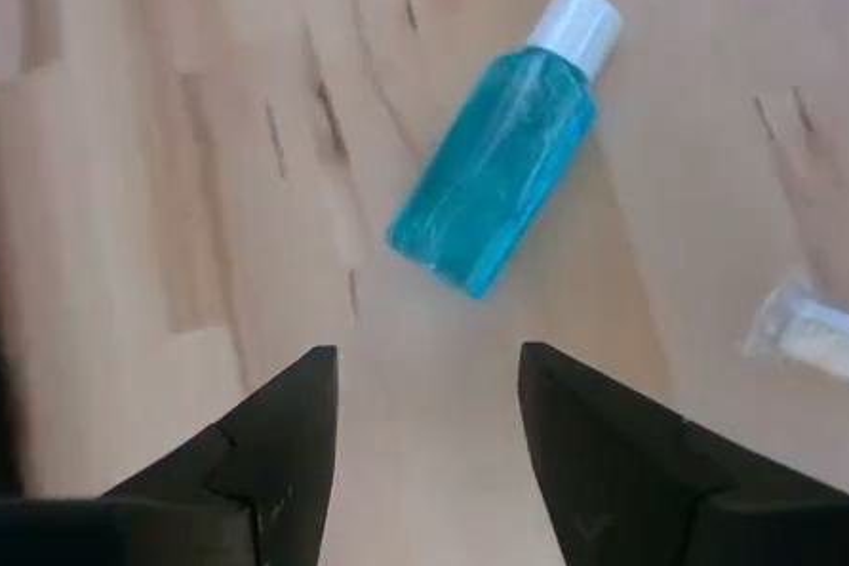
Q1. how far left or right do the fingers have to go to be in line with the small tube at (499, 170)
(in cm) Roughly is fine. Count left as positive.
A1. -2

